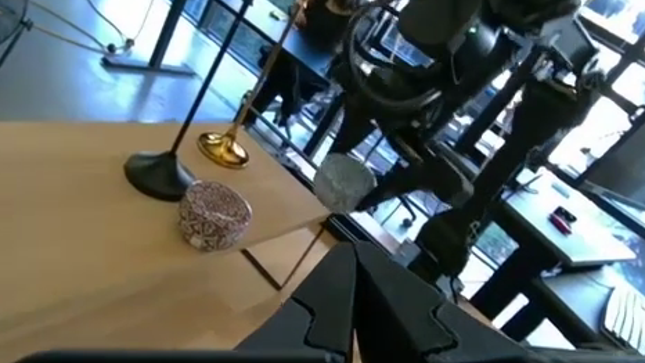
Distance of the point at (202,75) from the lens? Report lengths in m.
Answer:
Somewhere near 3.518 m.
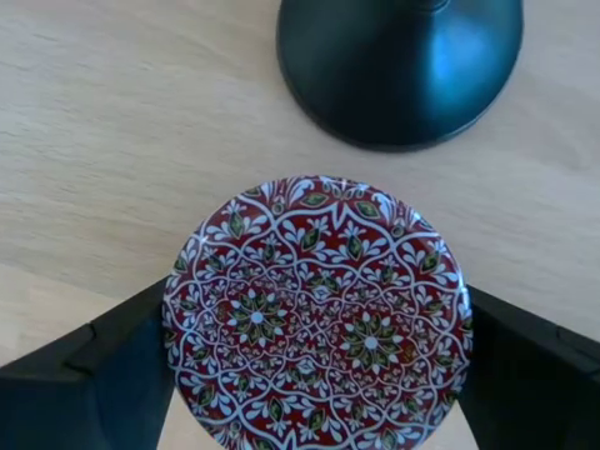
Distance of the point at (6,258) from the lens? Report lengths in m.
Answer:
Somewhere near 0.119 m.
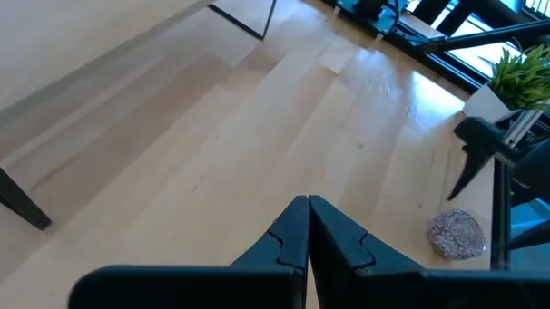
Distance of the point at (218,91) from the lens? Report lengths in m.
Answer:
Somewhere near 0.427 m.
